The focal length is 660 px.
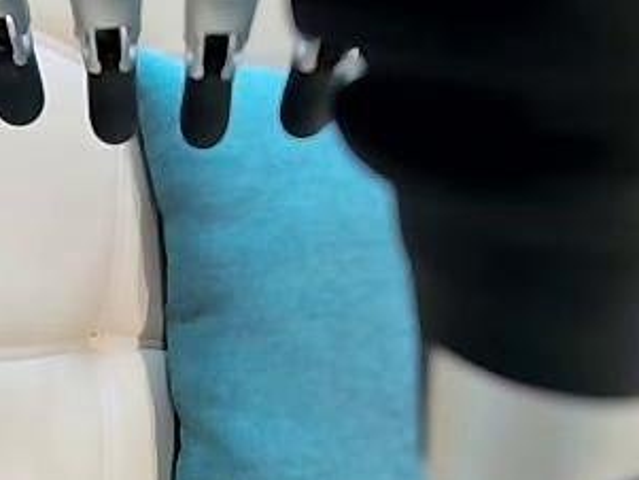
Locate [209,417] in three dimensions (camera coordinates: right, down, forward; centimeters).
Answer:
(-7.4, 11.8, 42.9)

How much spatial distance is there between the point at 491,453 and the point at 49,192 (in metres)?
0.371

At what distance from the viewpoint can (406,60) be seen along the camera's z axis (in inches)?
2.17

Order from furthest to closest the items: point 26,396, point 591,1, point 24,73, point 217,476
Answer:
point 217,476 > point 26,396 > point 24,73 > point 591,1

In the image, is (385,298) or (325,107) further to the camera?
(385,298)

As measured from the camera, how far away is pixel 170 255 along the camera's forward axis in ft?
1.457

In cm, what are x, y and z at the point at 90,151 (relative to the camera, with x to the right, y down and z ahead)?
(-14.9, -5.7, 40.9)

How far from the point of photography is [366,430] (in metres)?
0.431

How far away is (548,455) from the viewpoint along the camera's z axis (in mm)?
57

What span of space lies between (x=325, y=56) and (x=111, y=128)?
0.077m

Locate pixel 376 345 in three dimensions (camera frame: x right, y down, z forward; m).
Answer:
(0.034, 0.068, 0.435)

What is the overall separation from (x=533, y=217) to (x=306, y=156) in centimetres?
39.0

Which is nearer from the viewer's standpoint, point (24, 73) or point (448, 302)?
point (448, 302)

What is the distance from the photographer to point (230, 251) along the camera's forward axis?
425mm

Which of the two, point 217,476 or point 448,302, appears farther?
point 217,476

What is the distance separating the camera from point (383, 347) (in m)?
0.437

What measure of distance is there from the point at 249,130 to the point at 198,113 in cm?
26.3

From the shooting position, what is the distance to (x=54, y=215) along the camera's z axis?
0.382 meters

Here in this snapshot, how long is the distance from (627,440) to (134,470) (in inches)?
17.15

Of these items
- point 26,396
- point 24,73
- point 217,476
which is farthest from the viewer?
point 217,476

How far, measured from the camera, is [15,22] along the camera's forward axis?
0.406ft

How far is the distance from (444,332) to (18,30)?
0.112 meters

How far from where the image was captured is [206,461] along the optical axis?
0.431 meters
